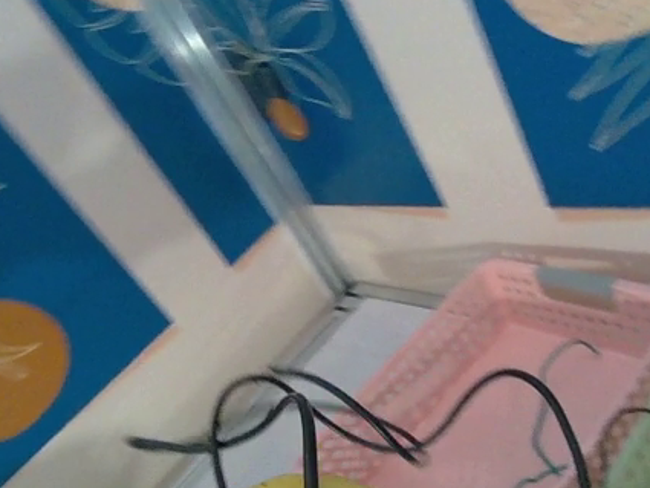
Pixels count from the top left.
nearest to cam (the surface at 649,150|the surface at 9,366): the surface at 649,150
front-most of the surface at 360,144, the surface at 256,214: the surface at 360,144
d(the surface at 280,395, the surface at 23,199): 38.7 cm
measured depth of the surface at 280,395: 77.2 cm
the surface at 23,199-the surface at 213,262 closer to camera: the surface at 23,199
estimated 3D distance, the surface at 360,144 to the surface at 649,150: 31.0 cm
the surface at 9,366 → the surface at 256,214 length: 36.6 cm
